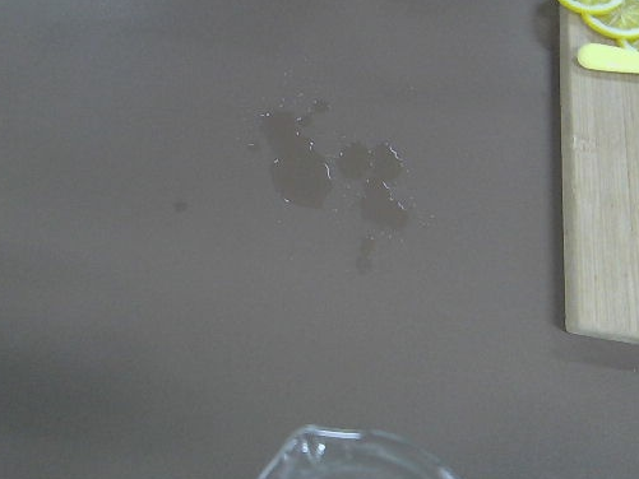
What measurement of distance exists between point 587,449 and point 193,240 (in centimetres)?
29.2

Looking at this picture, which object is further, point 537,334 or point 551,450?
point 537,334

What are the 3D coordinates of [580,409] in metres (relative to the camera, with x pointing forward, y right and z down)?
(0.386, 0.168, 0.110)

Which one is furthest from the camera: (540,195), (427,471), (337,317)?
(540,195)

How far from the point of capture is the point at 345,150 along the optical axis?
1.486 ft

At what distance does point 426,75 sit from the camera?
0.485 m

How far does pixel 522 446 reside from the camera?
0.375 meters

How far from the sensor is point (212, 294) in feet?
1.315

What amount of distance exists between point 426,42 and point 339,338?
265 mm

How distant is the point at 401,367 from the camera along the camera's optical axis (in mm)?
390

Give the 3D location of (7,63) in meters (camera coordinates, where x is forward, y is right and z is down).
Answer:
(0.466, -0.252, -0.143)

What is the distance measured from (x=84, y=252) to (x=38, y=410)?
0.354 ft

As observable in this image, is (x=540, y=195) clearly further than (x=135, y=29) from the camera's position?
No

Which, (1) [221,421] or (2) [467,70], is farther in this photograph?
(2) [467,70]

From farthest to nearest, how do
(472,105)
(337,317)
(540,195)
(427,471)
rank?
(472,105) → (540,195) → (337,317) → (427,471)

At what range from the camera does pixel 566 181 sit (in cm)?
44.2

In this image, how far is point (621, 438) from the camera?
380mm

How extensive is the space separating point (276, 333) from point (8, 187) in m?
0.224

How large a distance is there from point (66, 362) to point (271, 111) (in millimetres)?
237

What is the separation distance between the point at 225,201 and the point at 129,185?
72mm

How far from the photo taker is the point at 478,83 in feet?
1.592

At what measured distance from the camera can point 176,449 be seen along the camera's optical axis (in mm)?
361

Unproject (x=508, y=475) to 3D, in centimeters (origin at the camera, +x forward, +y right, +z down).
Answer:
(36.8, 11.6, 14.5)
